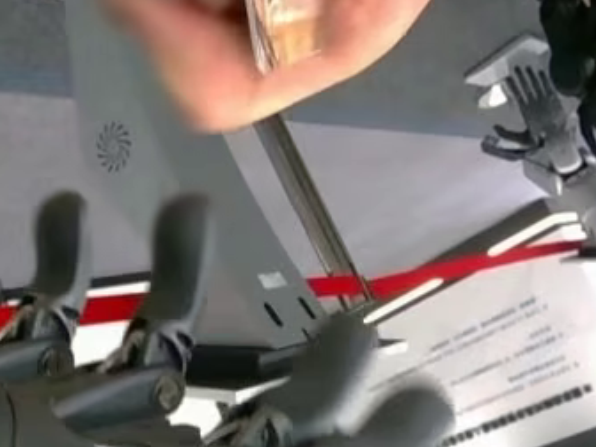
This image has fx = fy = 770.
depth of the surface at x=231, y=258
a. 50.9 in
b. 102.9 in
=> a. 50.9 in
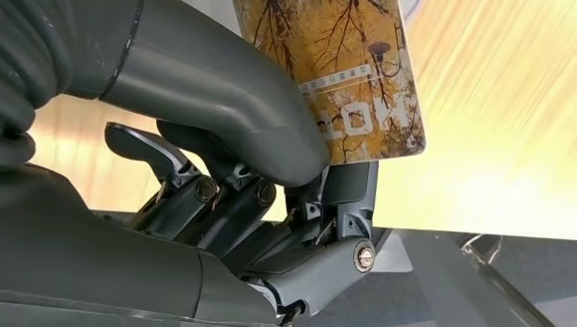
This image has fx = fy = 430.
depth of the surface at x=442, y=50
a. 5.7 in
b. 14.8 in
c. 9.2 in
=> c. 9.2 in
